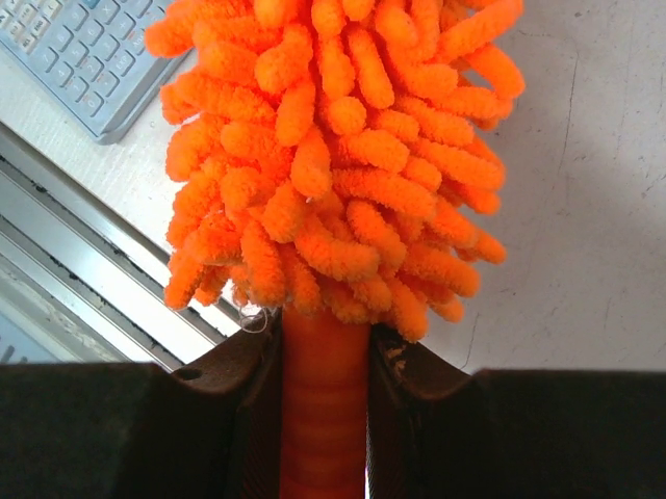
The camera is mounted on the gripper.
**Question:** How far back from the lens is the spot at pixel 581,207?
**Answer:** roughly 19.3 centimetres

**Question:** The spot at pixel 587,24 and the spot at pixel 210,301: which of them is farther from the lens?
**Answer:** the spot at pixel 587,24

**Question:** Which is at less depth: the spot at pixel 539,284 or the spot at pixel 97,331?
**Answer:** the spot at pixel 539,284

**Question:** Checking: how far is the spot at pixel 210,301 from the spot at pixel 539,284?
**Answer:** roughly 16.3 centimetres

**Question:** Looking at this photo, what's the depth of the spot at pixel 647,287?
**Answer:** roughly 19.4 centimetres

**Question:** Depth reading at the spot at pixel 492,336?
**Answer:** roughly 20.7 centimetres

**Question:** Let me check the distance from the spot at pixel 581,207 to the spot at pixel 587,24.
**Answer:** roughly 8.2 centimetres

